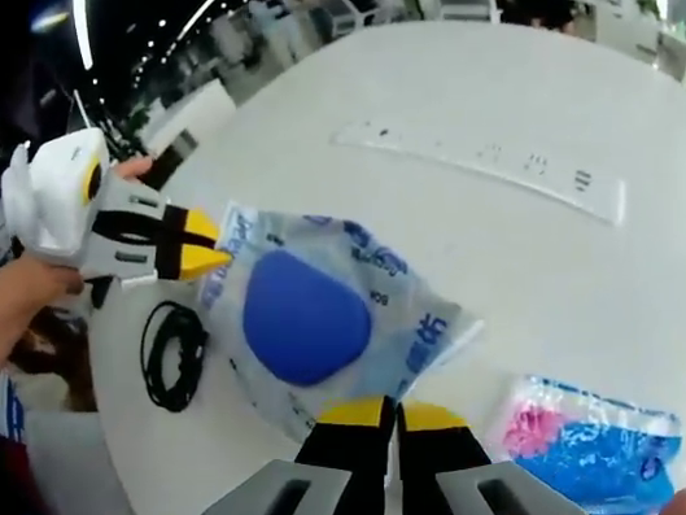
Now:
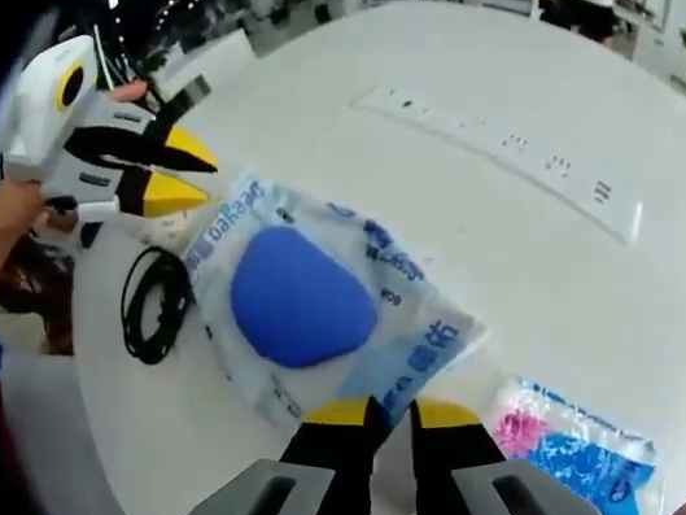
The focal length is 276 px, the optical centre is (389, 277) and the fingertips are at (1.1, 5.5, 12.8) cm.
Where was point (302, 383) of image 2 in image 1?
[316, 397]
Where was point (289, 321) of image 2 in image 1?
[298, 341]
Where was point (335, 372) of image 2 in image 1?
[343, 383]
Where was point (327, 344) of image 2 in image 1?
[332, 356]
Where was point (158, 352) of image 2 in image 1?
[182, 399]
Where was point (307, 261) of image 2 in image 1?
[301, 279]
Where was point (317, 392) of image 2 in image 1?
[329, 403]
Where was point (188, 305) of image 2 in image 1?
[205, 352]
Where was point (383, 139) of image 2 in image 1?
[365, 169]
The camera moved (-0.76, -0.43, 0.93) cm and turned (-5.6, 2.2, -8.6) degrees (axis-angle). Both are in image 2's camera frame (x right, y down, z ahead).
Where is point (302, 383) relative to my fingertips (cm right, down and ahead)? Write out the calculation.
Match in image 1: (316, 397)
Lens distortion: too large to triangulate
Depth by eye ≈ 13.7 cm
Right of the camera ≈ -4.7 cm
Down from the camera ≈ 5.8 cm
From the fingertips = (right, down, depth) - fingertips = (-4.7, 5.8, 13.7) - (1.1, 5.5, 12.8) = (-5.8, 0.3, 0.9) cm
Would the fingertips close on that exact spot? no
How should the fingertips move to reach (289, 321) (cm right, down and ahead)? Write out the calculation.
Match in image 1: (298, 341)
Lens distortion: too large to triangulate
Depth by eye ≈ 14.9 cm
Right of the camera ≈ -5.7 cm
Down from the camera ≈ 2.5 cm
From the fingertips = (right, down, depth) - fingertips = (-5.7, 2.5, 14.9) - (1.1, 5.5, 12.8) = (-6.8, -3.0, 2.1) cm
Would the fingertips close on that exact spot? no
